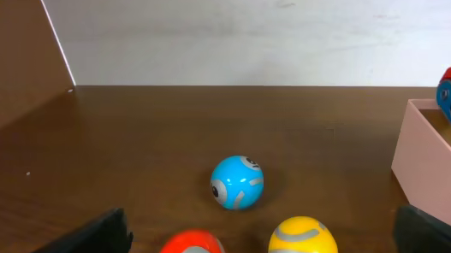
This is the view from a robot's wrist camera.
<question>Give me the width of the blue ball located at column 238, row 176, please. Tell me briefly.</question>
<answer>Somewhere near 56 mm.</answer>
<question>What's the straight distance from the yellow ball located at column 302, row 250 over to the blue ball located at column 238, row 176? Tell me briefly.</question>
<answer>Just about 107 mm.</answer>
